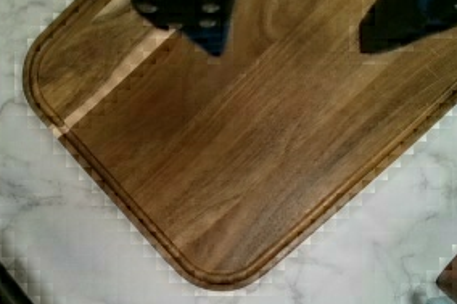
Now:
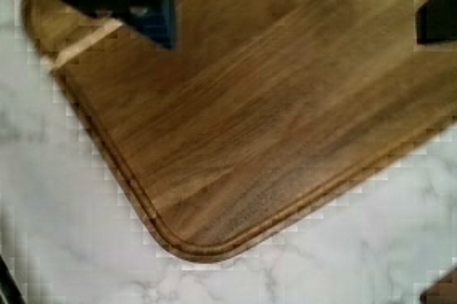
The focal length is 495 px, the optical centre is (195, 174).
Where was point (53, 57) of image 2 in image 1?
[59, 124]
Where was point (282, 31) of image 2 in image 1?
[263, 65]
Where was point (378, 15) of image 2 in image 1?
[348, 35]
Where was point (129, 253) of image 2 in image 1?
[160, 293]
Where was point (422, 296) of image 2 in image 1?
[437, 281]
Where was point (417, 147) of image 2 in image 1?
[407, 147]
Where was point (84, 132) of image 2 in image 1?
[98, 188]
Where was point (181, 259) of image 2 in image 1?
[209, 291]
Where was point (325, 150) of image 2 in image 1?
[324, 165]
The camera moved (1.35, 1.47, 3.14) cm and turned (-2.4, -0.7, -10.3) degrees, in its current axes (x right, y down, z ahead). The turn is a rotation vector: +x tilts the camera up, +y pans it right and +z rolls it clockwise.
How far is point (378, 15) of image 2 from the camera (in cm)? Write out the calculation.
Same point in image 1: (348, 35)
Lens distortion: small
With the camera's turn undone = (348, 35) rotated by (2.4, 0.7, 10.3) degrees = (381, 43)
Parallax in y = 43 - 15 = 28 px
Pixels from centre = 43 - 174 = -131 px
Depth = (focal length * move down - pixels from centre * move ahead) / parallax = (495 * 1.47 - (-131) * 3.14) / 28 = (727.65 - (-411.34)) / 28 = 1138.99 / 28 = 40.7 cm
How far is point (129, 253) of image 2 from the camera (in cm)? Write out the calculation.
Same point in image 1: (160, 293)
Lens distortion: small
With the camera's turn undone = (160, 293) rotated by (2.4, 0.7, 10.3) degrees = (148, 264)
Parallax in x = 148 - 129 = 19 px
Pixels from centre = 148 - 195 = -47 px
Depth = (focal length * move right - pixels from centre * move ahead) / parallax = (495 * 1.35 - (-47) * 3.14) / 19 = (668.25 - (-147.58)) / 19 = 815.83 / 19 = 42.9 cm
